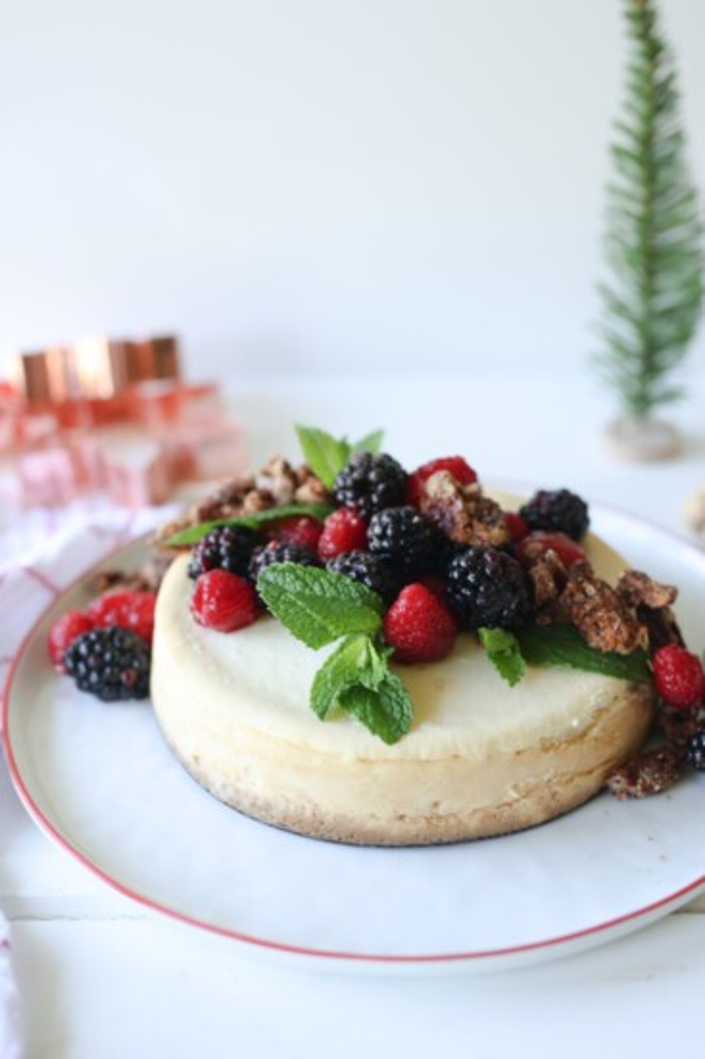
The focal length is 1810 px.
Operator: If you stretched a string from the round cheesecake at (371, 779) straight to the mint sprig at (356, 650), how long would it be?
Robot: 3.7 centimeters
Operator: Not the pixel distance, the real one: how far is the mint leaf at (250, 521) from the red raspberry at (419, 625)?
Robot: 8.3 centimeters
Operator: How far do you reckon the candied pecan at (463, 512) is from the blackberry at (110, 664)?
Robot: 12.7 centimeters
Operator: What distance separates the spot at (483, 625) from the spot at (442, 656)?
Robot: 1.5 centimeters
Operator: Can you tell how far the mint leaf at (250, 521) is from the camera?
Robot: 58.4 centimeters
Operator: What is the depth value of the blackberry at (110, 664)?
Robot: 58.6 centimeters
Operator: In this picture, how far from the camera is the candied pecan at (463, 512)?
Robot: 55.3 centimeters
